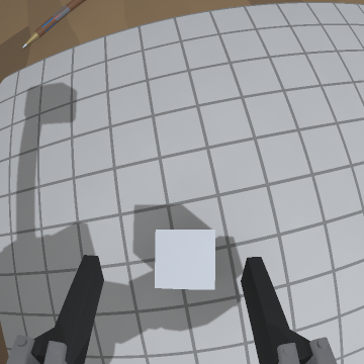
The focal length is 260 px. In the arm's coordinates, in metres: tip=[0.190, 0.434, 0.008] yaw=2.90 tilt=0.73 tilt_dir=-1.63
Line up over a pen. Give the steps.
Pen: at (53, 19)
Where the gripper would land if it went straight down: (178, 267)
Error right in the image ≈ -0.126 m
Error up in the image ≈ 0.218 m
Image right, in the arm's axes = (cos(yaw), sin(yaw)) = (cos(2.90), sin(2.90)) = (-0.971, 0.239)
Image up, in the arm's axes = (-sin(yaw), cos(yaw)) = (-0.239, -0.971)
Move = error right * image right + error up * image up = -0.126 * (-0.971, 0.239) + 0.218 * (-0.239, -0.971) = (0.070, -0.242) m
Goal = tip + move = (0.190, 0.434) + (0.070, -0.242) = (0.260, 0.192) m
Length of the move = sqrt(0.070^2 + (-0.242)^2) = 0.252 m
Lined up before the move (within 0.02 m)? 0.252 >= 0.02, so no
